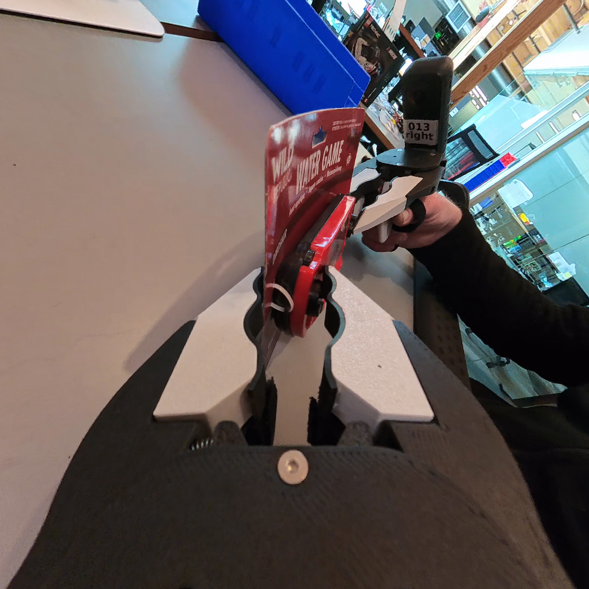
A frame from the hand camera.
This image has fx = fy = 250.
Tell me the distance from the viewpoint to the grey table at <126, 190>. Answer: 18.6 cm
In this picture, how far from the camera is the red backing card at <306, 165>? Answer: 13.0 cm
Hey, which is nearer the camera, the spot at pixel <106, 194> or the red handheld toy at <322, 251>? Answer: the red handheld toy at <322, 251>
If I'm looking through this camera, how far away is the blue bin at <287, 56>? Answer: 39.9 cm
